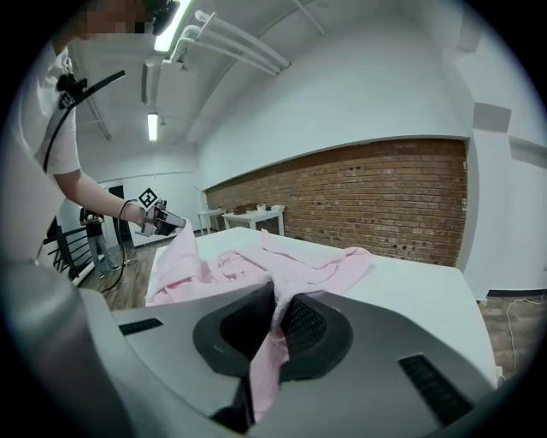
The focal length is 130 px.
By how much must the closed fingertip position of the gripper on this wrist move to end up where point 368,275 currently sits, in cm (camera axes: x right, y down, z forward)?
(24.6, 8.6, 17.2)

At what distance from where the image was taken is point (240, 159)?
6.922ft

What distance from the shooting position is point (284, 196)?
5.902ft

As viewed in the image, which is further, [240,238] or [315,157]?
[315,157]

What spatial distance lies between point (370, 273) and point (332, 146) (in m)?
1.232

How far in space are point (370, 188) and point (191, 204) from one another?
467.3 cm

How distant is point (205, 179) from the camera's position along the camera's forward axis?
3473 mm

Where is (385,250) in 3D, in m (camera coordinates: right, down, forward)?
(1.090, 0.287, 1.044)

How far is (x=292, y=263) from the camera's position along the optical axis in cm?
37.7

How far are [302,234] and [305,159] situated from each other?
969mm

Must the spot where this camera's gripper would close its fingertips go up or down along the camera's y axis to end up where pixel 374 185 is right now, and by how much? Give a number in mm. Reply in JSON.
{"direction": "up", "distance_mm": 395}

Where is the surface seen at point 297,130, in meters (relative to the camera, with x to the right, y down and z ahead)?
(0.235, -1.049, 1.298)

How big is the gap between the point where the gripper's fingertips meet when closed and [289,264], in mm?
284

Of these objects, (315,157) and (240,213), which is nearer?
(315,157)

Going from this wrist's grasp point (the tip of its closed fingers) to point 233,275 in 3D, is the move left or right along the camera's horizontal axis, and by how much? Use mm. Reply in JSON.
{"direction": "left", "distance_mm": 106}

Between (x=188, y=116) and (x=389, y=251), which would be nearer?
(x=389, y=251)

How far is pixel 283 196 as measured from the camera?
5.945ft

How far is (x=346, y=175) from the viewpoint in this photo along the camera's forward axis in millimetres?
1191

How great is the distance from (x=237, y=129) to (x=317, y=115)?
5.171 ft

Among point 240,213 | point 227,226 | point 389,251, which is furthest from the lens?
point 227,226

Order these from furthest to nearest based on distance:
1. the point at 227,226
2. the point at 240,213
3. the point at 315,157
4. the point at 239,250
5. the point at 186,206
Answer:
the point at 186,206 > the point at 227,226 > the point at 240,213 > the point at 315,157 > the point at 239,250

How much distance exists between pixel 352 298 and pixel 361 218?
120.0 centimetres

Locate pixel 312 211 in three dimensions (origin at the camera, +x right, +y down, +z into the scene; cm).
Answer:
(44.2, -11.9, 155.4)

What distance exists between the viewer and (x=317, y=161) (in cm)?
136.5

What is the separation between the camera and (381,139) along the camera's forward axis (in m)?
0.806

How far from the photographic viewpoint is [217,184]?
302.2cm

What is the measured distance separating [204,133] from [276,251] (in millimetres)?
4272
